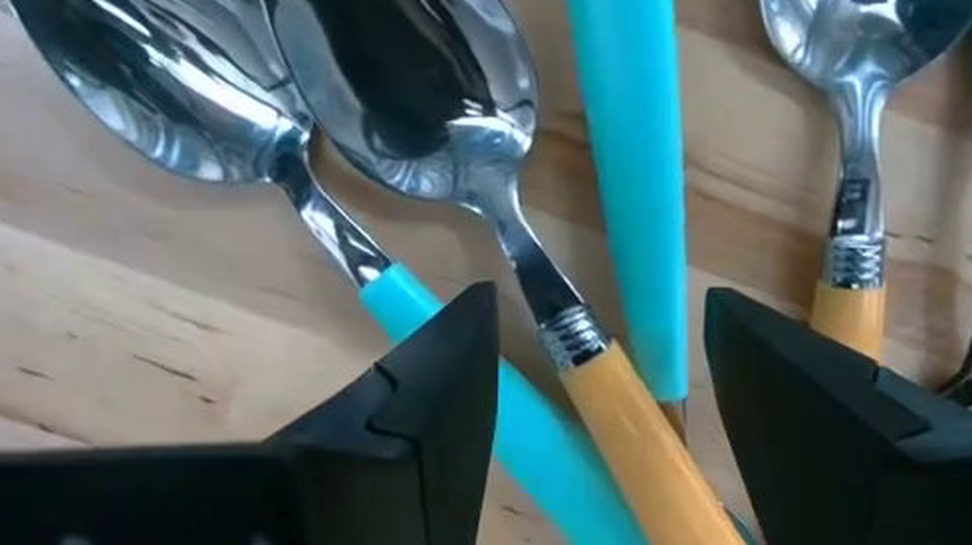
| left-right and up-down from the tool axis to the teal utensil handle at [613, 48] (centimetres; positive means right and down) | [-0.2, -4.2] |
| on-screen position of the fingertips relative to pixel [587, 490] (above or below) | above |
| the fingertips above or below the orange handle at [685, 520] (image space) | above |
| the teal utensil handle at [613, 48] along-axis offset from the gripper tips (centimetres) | 0.7 |
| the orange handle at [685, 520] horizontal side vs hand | right |
